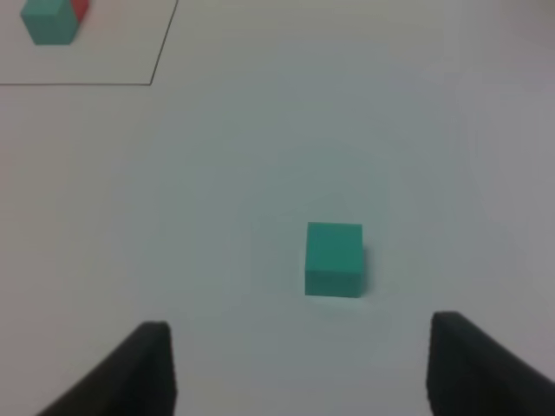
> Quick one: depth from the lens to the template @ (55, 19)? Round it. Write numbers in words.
Fifty-six centimetres
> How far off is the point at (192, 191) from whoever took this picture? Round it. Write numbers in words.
Forty-five centimetres
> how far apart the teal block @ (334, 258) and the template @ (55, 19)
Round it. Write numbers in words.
Forty-one centimetres
